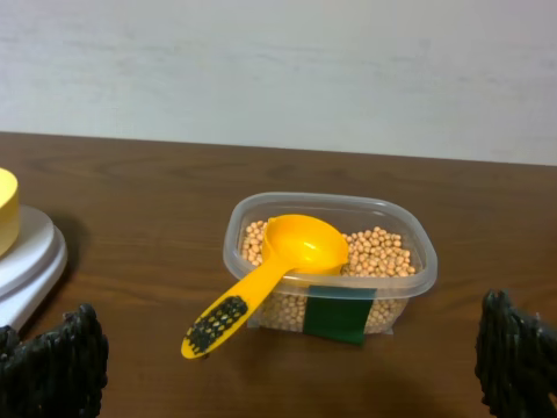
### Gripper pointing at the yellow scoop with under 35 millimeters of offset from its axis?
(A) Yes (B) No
(B) No

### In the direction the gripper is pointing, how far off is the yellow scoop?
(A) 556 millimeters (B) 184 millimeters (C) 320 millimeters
(B) 184 millimeters

